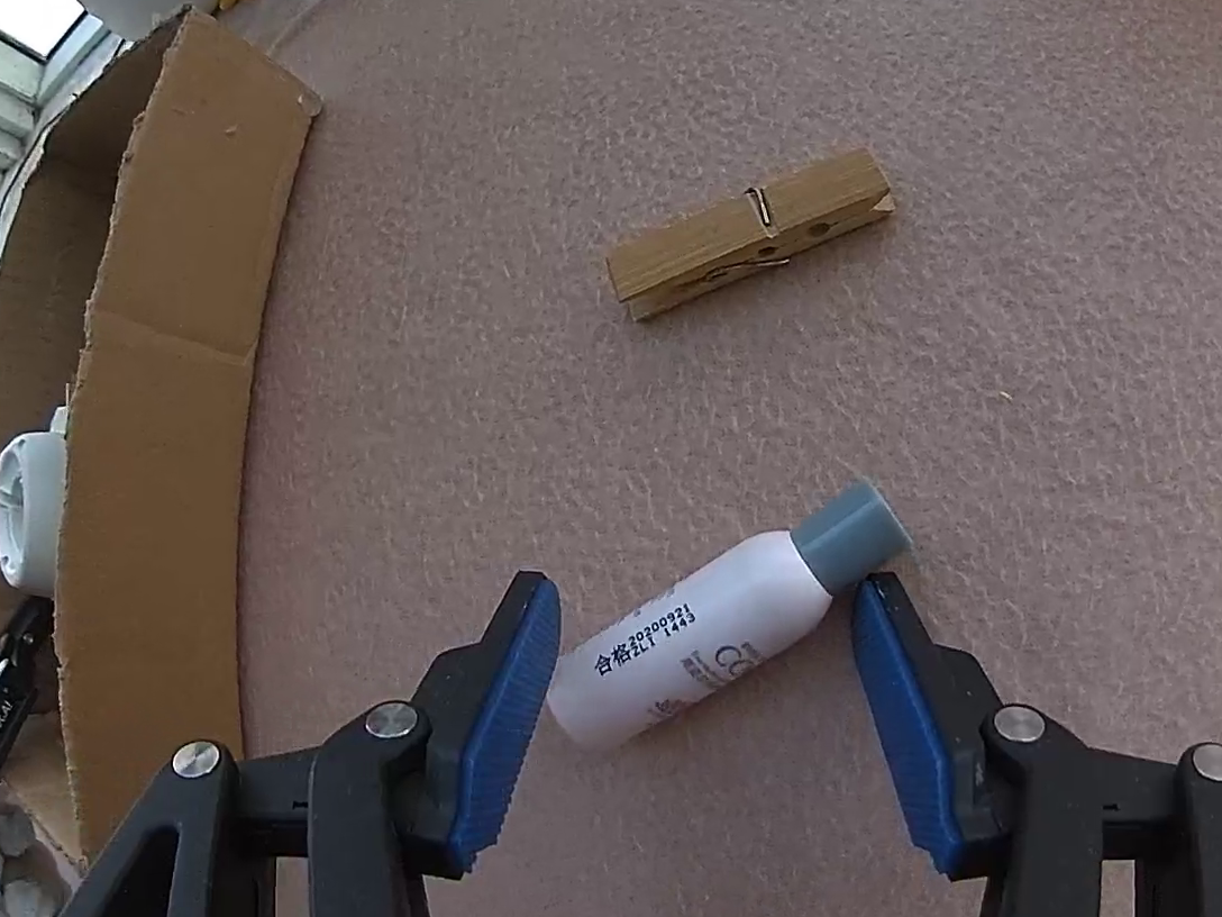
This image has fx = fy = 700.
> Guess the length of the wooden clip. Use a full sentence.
Along its longest axis, the wooden clip measures 5.8 cm.
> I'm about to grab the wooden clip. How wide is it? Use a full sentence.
The width of the wooden clip is 1.6 cm.
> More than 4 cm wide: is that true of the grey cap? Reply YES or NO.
NO.
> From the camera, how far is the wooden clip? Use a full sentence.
Measured from the camera, the wooden clip is 12.9 cm away.
